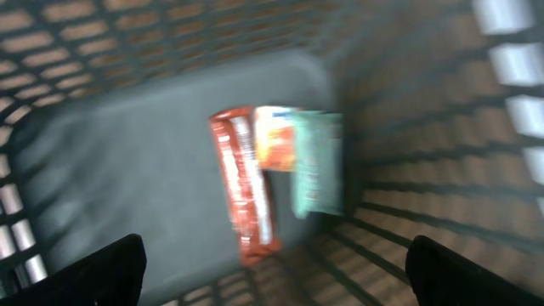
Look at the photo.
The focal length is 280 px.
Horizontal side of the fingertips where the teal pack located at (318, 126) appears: right
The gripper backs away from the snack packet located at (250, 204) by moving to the right.
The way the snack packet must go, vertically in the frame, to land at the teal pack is up.
